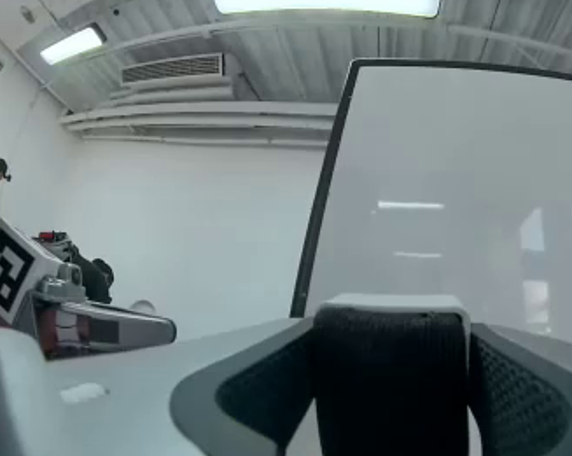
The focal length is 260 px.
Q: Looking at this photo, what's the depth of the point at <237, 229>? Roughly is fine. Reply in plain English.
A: 8 ft or so.
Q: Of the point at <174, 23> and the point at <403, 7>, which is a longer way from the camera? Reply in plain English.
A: The farther one is the point at <174, 23>.
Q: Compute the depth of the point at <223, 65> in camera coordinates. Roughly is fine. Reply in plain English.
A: 6 ft, roughly.
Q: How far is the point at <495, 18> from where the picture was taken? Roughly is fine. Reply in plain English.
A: 3 ft, roughly.
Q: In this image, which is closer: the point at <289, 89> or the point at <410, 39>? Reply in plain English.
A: Going with the point at <410, 39>.
